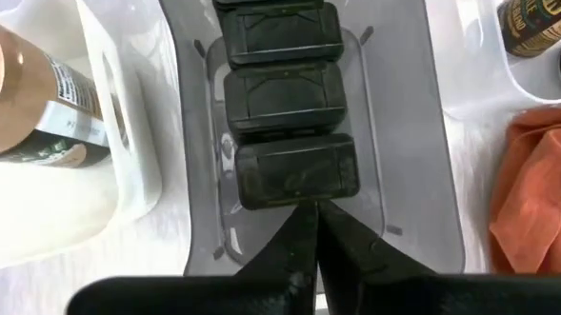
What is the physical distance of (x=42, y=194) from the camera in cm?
22.0

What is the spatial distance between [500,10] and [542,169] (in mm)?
137

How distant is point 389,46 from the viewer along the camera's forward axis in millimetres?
200

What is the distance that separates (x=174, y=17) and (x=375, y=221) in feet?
0.616

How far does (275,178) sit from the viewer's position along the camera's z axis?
5.65 inches

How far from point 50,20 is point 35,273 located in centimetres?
16.8

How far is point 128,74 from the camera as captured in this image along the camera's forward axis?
213 mm

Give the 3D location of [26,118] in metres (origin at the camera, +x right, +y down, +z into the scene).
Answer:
(-0.103, -0.016, 0.128)

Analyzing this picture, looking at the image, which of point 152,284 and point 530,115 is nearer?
point 152,284

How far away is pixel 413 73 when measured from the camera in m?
0.175

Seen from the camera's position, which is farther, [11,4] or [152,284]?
[11,4]

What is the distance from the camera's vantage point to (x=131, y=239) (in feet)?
0.727

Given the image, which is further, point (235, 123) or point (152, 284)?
point (235, 123)

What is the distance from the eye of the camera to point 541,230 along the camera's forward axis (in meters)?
0.181

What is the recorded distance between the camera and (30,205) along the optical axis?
219 mm

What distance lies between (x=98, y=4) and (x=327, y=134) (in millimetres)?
211

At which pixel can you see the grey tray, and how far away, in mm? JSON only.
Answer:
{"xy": [398, 129], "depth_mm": 203}

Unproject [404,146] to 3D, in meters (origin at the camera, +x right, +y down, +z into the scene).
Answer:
(0.080, -0.007, 0.198)
